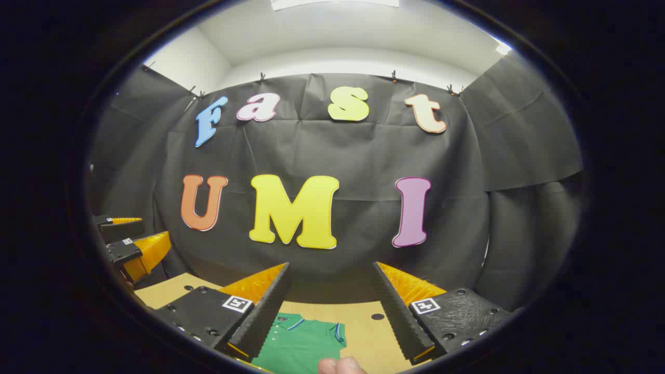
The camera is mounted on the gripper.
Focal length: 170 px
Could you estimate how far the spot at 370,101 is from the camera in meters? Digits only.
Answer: 0.702
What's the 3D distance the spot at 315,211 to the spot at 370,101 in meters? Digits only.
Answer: 0.655
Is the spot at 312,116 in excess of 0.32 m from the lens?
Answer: Yes.
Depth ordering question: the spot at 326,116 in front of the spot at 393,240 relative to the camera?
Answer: No.
